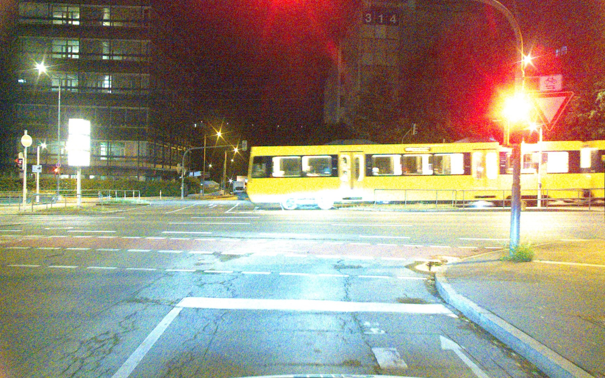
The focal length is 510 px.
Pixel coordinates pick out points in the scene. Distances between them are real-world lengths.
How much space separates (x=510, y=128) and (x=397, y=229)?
750 cm

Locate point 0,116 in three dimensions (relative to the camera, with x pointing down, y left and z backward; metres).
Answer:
(-9.03, 41.86, -69.30)

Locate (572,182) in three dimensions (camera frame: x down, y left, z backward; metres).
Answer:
(-0.17, -14.26, -27.41)

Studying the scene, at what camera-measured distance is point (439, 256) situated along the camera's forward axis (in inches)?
457

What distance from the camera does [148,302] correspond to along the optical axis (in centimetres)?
667

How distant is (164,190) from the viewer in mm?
57617

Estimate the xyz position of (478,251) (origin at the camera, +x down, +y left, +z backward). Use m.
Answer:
(1.53, -4.19, -12.49)

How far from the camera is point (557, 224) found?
756 inches

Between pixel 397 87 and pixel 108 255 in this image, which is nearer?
pixel 108 255

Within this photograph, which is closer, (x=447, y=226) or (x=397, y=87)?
(x=447, y=226)

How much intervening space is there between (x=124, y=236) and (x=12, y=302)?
852cm

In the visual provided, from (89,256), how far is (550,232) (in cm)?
1400

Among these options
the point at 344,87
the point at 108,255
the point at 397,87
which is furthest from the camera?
the point at 344,87

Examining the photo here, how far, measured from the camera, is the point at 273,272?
902 centimetres

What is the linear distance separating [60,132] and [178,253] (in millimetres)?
56974

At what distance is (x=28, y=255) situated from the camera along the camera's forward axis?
1079 cm

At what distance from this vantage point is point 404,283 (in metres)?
8.19

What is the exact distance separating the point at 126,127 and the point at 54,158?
354 inches

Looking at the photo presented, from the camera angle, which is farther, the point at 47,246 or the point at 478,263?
the point at 47,246

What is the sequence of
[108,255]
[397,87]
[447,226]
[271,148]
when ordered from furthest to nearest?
[397,87] > [271,148] > [447,226] > [108,255]

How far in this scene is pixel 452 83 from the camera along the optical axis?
56.2 meters

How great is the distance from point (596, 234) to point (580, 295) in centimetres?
1116

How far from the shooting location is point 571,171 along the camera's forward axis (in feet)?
90.0
